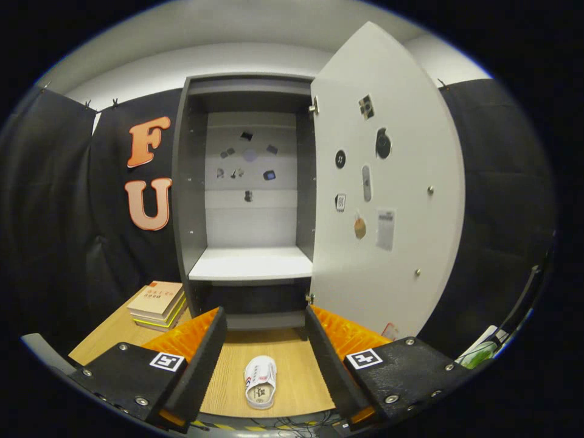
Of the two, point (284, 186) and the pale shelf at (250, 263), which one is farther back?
The more distant is point (284, 186).

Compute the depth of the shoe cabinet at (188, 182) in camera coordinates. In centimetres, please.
Around 47.5 cm.

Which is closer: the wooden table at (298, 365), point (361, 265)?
I'd say point (361, 265).

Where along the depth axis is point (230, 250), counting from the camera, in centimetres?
Looks like 66.8 cm.

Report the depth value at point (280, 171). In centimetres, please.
That's 72.9 cm.

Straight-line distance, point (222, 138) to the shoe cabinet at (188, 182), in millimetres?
Somewhere around 309 mm.

